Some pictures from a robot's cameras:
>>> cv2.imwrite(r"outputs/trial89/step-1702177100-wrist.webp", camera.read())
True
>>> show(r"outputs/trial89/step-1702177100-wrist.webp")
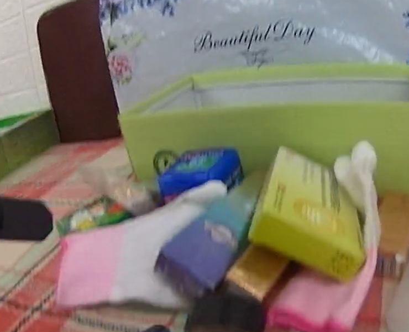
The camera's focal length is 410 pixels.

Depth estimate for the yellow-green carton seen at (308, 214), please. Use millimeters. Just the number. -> 231
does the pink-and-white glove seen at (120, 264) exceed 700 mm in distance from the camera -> no
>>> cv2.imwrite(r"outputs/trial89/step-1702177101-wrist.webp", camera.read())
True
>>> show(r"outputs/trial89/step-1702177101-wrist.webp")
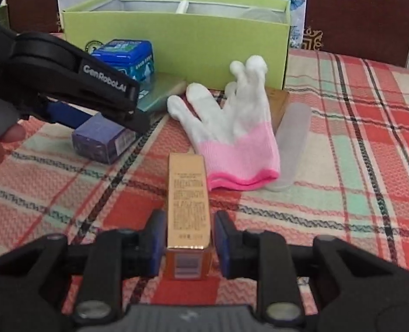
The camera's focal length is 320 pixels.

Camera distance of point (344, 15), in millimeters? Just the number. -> 467
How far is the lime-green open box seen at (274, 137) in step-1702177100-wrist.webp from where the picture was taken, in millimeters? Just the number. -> 332
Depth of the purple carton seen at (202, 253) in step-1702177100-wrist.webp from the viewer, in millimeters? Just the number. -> 231
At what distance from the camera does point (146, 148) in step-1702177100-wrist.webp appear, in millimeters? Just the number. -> 395
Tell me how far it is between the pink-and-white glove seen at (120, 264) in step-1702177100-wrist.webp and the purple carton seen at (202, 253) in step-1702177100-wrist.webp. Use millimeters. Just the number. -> 74
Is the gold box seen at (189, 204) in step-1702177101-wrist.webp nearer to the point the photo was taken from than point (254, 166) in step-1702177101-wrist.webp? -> yes
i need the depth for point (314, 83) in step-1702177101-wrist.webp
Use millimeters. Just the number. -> 392
